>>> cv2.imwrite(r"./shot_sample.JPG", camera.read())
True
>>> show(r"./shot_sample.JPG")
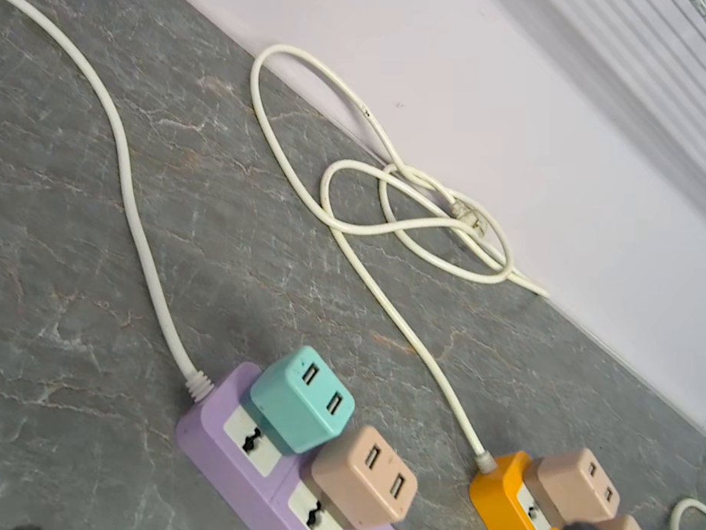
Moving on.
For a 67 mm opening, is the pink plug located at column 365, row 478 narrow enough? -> Yes
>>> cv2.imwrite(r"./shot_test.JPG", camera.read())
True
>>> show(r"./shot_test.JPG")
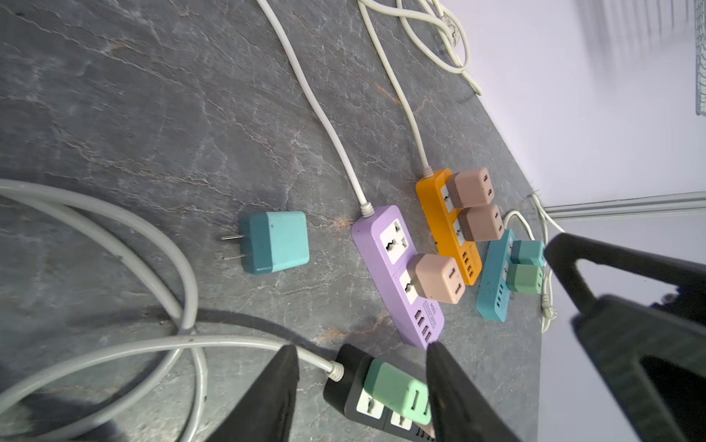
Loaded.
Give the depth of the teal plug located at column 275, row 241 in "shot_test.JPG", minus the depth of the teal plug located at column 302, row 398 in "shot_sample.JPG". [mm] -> -64
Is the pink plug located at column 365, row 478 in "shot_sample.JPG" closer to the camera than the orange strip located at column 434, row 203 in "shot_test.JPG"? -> Yes
